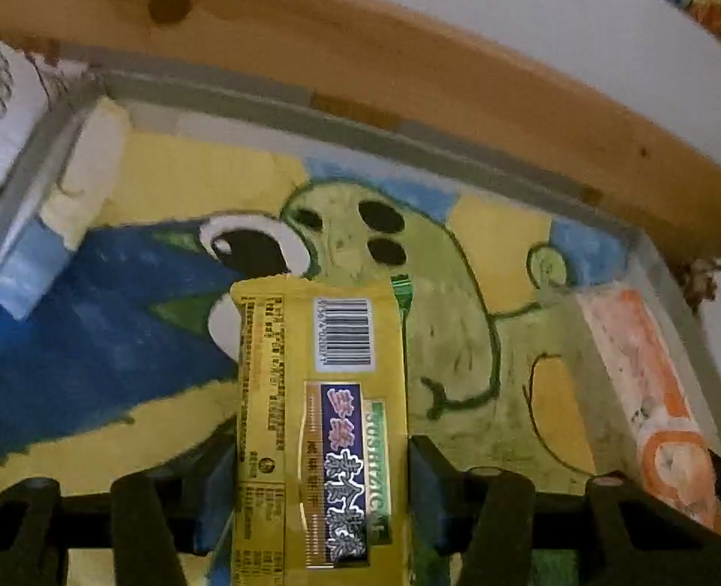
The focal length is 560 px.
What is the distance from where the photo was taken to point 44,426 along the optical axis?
152mm

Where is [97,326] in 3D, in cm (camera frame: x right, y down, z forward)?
(-9.6, 1.2, 18.6)

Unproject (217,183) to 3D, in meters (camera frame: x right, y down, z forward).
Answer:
(-0.068, -0.053, 0.257)

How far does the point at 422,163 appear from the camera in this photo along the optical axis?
29.9 centimetres

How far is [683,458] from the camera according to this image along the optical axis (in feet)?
0.52

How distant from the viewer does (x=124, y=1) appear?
220 millimetres

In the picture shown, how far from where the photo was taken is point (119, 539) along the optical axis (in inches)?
2.81

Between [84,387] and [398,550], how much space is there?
11.3 centimetres

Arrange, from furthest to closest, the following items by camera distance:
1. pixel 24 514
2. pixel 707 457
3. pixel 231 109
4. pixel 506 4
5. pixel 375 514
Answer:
pixel 506 4, pixel 231 109, pixel 707 457, pixel 375 514, pixel 24 514

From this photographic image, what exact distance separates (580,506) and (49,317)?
17.2 centimetres

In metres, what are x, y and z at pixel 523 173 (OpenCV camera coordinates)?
(0.097, -0.071, 0.314)

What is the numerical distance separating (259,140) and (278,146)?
10 mm

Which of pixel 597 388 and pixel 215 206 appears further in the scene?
pixel 215 206

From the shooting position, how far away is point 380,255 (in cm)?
27.0

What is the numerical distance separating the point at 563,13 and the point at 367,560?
340 millimetres

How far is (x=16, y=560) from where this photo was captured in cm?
6.0

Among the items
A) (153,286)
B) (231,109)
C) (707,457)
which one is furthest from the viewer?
(231,109)

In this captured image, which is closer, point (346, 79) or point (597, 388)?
point (597, 388)

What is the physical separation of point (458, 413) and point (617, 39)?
0.939 feet

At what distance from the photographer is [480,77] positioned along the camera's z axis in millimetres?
274

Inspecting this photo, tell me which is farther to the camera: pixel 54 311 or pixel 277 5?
pixel 277 5

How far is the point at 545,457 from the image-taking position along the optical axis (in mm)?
230

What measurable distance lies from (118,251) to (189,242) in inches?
1.26
